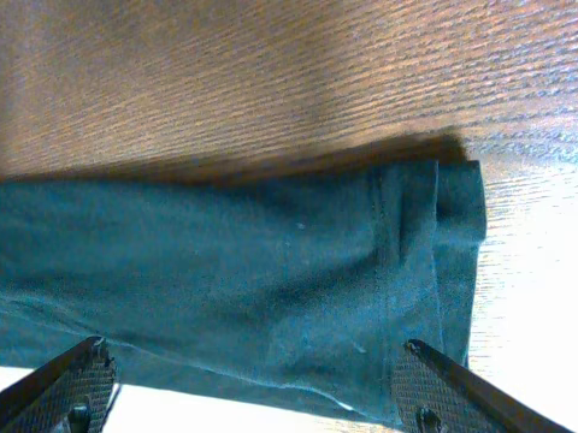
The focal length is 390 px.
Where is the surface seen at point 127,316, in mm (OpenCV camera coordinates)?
(-100, 62, 232)

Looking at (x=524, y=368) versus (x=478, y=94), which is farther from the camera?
(x=524, y=368)

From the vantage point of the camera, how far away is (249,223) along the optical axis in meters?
0.181

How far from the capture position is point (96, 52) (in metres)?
0.186

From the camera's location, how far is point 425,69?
14.3cm

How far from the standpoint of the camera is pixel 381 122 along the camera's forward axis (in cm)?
15.4

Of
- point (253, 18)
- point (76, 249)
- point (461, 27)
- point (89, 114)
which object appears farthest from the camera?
point (76, 249)

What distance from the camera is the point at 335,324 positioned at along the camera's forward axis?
0.597 ft

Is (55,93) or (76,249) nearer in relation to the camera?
(55,93)

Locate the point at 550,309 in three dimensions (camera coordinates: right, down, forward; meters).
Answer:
(0.099, 0.036, 0.158)

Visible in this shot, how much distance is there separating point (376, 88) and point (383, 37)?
1.8 centimetres

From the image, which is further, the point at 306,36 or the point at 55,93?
the point at 55,93

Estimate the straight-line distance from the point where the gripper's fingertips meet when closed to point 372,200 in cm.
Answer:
8.7

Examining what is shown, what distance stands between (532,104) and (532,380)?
4.42 inches

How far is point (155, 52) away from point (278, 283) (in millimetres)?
123

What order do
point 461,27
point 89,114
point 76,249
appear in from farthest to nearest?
point 76,249 → point 89,114 → point 461,27

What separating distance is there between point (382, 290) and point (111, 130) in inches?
6.19

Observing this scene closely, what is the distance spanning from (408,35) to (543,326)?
123 millimetres

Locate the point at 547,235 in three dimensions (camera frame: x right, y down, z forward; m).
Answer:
(0.093, 0.007, 0.149)

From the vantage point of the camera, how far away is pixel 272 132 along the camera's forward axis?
17.0 cm

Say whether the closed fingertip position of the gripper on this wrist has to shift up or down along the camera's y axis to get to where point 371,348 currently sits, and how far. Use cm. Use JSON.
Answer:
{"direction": "down", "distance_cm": 2.5}

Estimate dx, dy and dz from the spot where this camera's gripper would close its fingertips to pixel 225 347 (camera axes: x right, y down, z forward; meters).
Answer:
(-0.025, 0.036, 0.115)

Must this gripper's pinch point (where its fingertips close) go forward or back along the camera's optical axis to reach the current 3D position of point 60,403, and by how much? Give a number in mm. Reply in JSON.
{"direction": "back", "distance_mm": 27}

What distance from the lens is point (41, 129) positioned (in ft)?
0.713

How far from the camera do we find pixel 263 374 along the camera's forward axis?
0.206 metres

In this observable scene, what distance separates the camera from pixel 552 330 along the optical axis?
0.160m

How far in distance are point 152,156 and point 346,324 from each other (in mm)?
126
